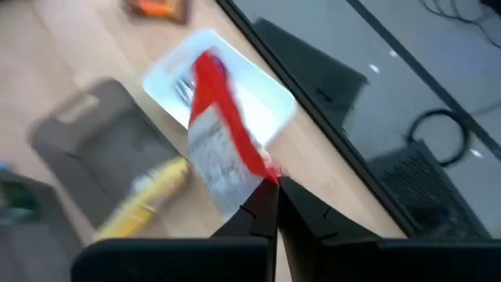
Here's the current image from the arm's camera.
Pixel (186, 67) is 3.3 cm above the tabletop.
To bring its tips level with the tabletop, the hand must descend 30.4 cm.
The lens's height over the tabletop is 41.3 cm.
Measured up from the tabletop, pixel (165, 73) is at 5.7 cm.
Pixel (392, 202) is 1.6 cm above the tabletop.
